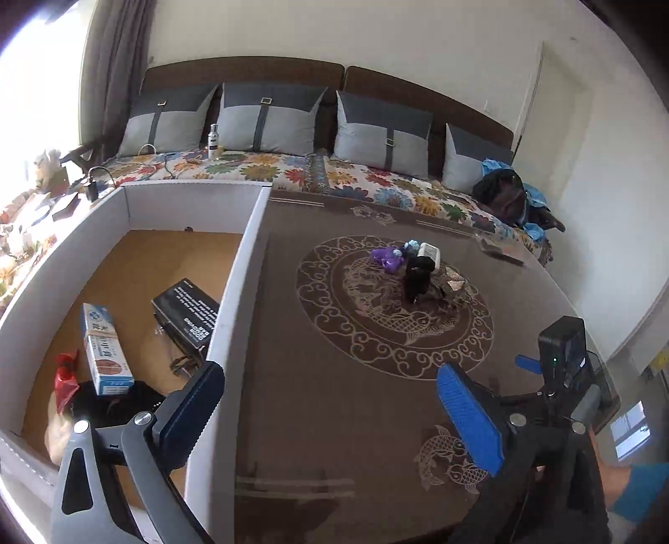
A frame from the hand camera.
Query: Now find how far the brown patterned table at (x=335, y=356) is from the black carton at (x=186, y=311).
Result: 18.3cm
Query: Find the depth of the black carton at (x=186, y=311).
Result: 26.1cm
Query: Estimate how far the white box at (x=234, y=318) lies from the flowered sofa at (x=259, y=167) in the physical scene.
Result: 96.1cm
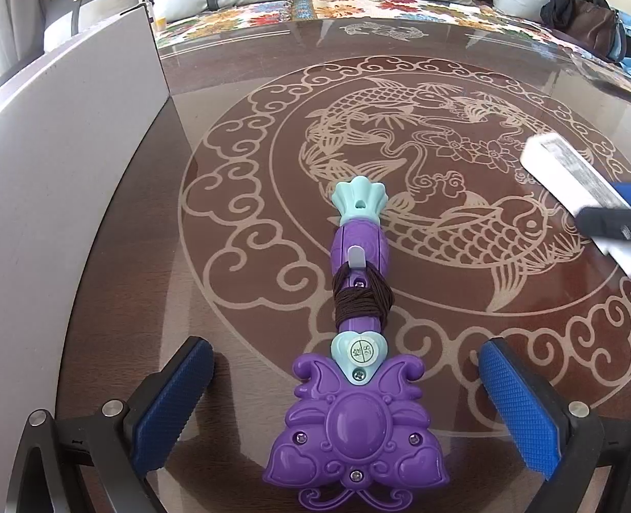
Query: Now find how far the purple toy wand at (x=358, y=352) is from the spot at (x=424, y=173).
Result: 11.6cm
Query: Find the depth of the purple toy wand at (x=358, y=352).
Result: 9.4cm
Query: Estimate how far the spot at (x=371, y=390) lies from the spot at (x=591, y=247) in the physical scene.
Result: 15.2cm
